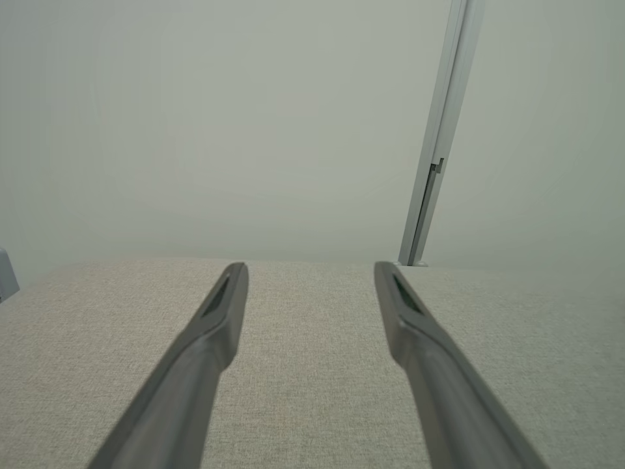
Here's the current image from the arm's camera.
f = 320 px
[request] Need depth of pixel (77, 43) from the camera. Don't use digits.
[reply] fifty-six centimetres
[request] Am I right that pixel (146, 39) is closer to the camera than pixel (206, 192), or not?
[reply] yep
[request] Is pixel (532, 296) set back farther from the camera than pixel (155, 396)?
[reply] yep
